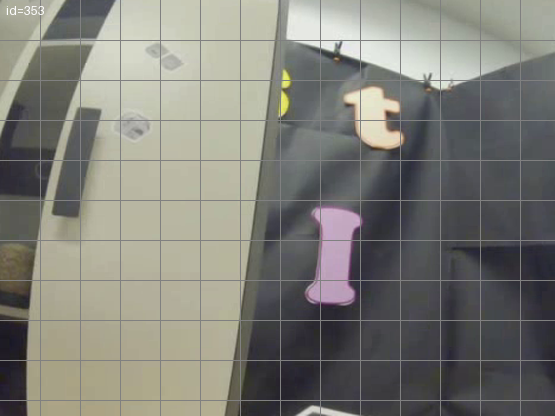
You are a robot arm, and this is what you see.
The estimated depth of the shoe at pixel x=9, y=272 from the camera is 0.362 meters.
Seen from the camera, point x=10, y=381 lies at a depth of 0.489 meters.
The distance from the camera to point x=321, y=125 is 1.190 meters.
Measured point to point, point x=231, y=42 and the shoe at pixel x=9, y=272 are 0.455 meters apart.
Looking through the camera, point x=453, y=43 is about 1.514 meters away.
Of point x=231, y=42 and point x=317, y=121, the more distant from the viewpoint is point x=317, y=121.
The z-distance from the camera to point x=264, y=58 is 0.519 meters.
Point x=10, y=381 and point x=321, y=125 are 1.128 meters apart.
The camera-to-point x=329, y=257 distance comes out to 1.039 meters.
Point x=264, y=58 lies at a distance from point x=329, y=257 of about 0.675 meters.
